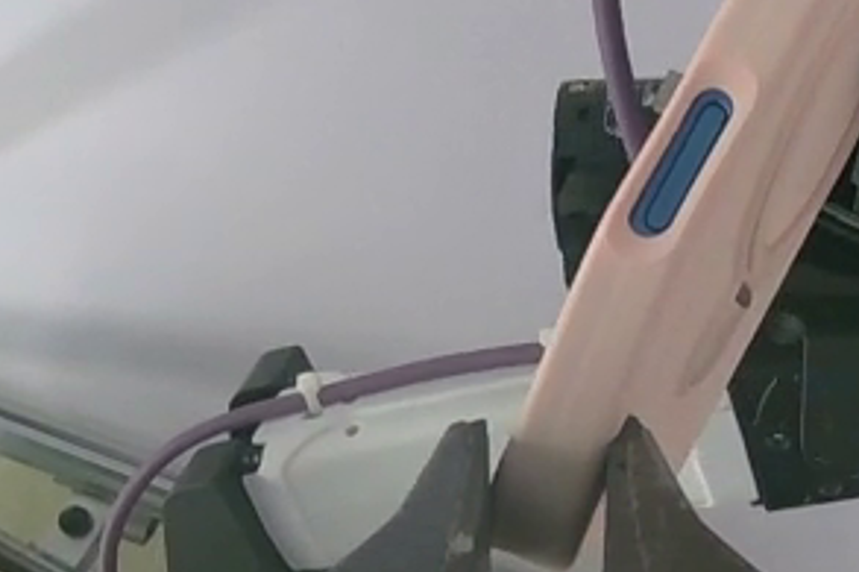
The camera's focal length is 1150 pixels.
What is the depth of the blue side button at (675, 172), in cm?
14.2
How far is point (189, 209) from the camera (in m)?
0.757
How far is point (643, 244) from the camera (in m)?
0.139
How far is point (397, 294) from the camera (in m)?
0.768
